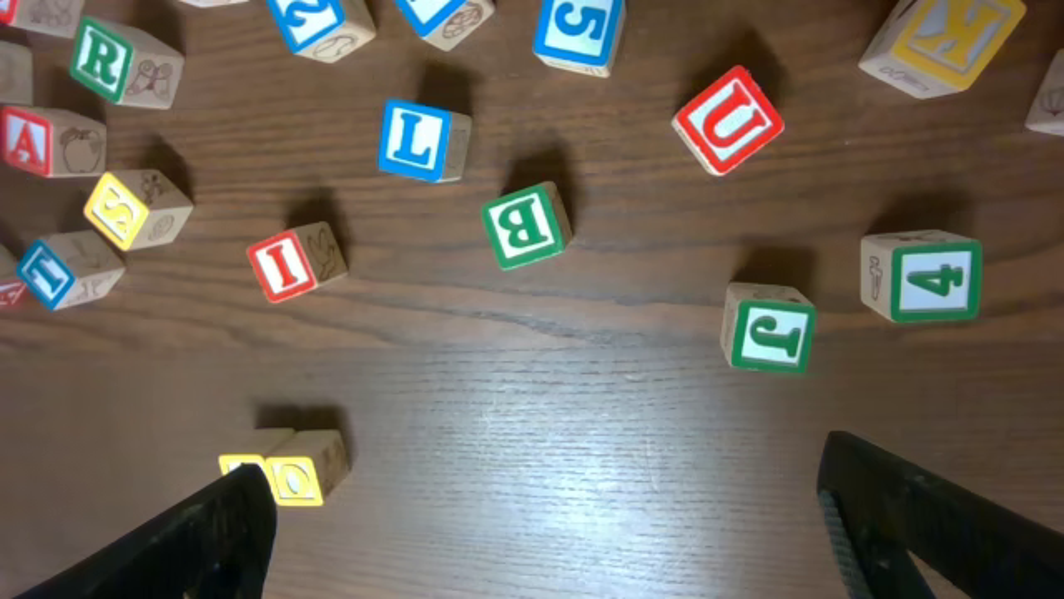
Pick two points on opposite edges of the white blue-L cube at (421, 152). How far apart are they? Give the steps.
Real size ≈ 3.0 cm
Opposite edges: (416, 179), (430, 109)
Apparent size = √((430 − 416)² + (179 − 109)²) = 71 px
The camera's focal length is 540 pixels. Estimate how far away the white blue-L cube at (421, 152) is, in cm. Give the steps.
Depth = focal length × real size ÷ apparent size = 540 × 3.0 ÷ 71 = 22.8 cm
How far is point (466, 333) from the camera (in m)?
0.280
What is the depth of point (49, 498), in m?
0.378
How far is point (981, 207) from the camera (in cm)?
21.8
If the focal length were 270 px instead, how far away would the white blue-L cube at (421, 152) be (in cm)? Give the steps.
Depth = focal length × real size ÷ apparent size = 270 × 3.0 ÷ 71 = 11.4 cm
